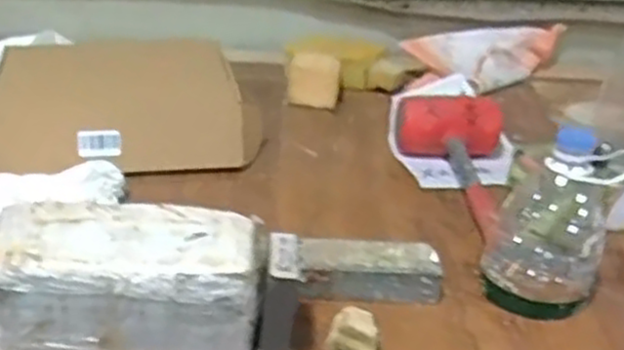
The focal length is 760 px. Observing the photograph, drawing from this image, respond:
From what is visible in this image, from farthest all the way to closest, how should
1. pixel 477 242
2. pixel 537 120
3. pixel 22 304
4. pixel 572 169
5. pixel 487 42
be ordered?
pixel 487 42 → pixel 537 120 → pixel 477 242 → pixel 572 169 → pixel 22 304

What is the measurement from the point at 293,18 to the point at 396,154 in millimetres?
487

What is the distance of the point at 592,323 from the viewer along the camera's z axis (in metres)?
0.750

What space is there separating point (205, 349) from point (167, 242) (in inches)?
3.75

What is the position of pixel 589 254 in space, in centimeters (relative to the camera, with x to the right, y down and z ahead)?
(25.4, 7.7, 73.3)

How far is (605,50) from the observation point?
1533 millimetres

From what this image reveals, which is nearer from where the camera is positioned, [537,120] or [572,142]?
[572,142]

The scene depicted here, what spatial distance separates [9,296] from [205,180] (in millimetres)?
400

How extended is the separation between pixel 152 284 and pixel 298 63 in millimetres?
679

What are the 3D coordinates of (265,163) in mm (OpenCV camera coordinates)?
(-64, -14, 1000)

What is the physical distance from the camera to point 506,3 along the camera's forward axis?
1.470 m

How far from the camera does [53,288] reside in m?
0.587

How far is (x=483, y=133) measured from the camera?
105.2 cm

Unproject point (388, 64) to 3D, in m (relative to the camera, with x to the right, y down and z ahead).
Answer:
(0.119, -0.176, 1.288)

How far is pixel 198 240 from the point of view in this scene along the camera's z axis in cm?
62.4

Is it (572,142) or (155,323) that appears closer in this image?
(155,323)

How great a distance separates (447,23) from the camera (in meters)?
1.454

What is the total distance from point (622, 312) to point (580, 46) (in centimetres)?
84.9

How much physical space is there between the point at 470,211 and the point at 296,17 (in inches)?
25.95

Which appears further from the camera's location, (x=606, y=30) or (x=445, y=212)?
(x=606, y=30)

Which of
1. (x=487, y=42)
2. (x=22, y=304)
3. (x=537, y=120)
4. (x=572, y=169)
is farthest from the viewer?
(x=487, y=42)

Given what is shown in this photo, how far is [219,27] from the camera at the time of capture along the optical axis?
149.3 centimetres

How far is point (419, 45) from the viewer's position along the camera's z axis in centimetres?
135.3
